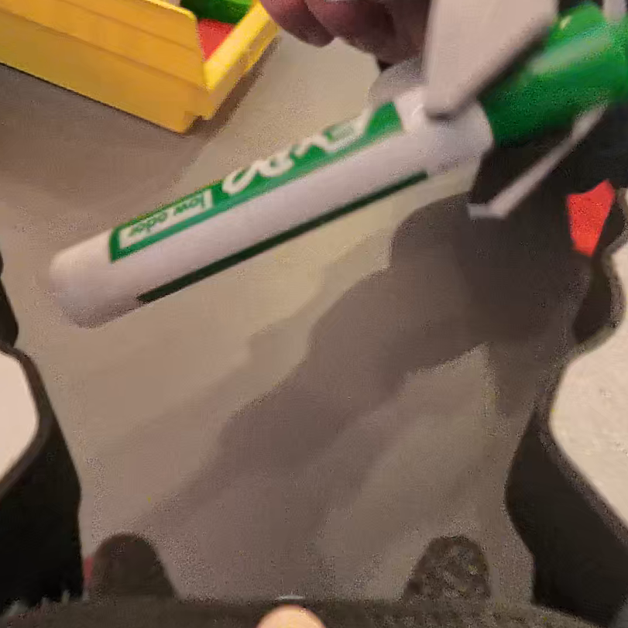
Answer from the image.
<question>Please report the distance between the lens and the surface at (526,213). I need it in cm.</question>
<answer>45.5 centimetres</answer>
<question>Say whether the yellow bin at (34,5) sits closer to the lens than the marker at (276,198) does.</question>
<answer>No</answer>
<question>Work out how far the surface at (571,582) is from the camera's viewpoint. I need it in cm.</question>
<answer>7.4 centimetres</answer>
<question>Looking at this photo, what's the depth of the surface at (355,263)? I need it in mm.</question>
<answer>390 millimetres</answer>
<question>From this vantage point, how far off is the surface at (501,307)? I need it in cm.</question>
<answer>39.9 centimetres</answer>
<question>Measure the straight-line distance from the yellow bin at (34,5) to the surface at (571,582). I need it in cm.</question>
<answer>41.4 centimetres</answer>
